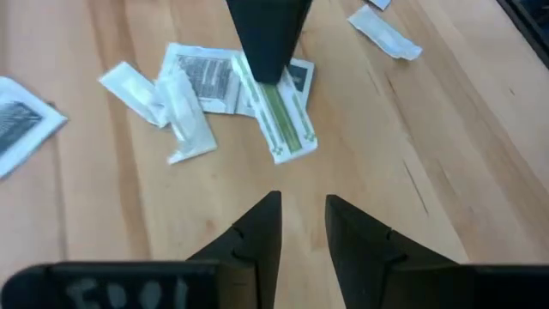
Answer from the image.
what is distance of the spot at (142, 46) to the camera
0.199 m.
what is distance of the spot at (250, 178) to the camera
0.173 m.
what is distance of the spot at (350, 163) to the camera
0.181 m.
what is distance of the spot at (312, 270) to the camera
0.158 m.
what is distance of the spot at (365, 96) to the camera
0.199 m.
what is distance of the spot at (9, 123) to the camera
0.172 m.
